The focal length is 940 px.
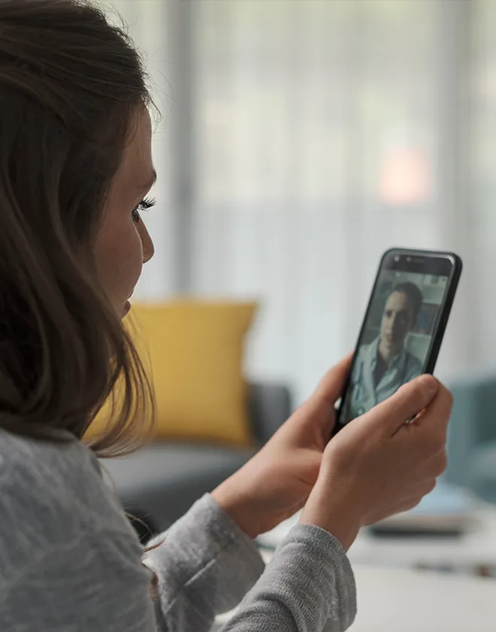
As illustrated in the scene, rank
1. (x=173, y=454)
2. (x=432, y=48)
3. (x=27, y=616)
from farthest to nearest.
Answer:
(x=432, y=48), (x=173, y=454), (x=27, y=616)

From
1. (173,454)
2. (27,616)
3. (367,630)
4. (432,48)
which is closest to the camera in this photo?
(27,616)

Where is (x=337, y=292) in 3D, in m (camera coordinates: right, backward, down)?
(0.35, -3.66, -0.09)

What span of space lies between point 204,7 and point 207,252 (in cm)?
98

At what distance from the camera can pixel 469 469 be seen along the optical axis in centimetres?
282

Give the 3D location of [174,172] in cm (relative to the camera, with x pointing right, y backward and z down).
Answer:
(-30, -382, -59)

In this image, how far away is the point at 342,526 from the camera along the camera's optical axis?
69 cm

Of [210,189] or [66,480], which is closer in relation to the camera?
[66,480]

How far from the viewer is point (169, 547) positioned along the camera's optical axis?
84 centimetres

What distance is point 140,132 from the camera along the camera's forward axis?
624 millimetres

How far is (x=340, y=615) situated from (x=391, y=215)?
305cm

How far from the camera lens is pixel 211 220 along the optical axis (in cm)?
379

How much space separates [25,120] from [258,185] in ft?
10.5

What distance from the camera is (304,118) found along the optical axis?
3.66 m

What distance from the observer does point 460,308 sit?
356cm

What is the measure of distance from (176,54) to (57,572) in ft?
11.4

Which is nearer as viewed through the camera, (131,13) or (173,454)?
(173,454)

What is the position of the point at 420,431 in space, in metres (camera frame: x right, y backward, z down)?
(0.14, -0.78, 0.10)

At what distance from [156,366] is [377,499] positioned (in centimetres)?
217

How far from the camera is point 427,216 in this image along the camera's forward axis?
3.61 meters

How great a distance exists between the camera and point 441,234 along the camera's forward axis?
11.8 feet

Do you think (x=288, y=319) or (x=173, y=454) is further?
(x=288, y=319)

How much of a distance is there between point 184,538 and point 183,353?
2.04m
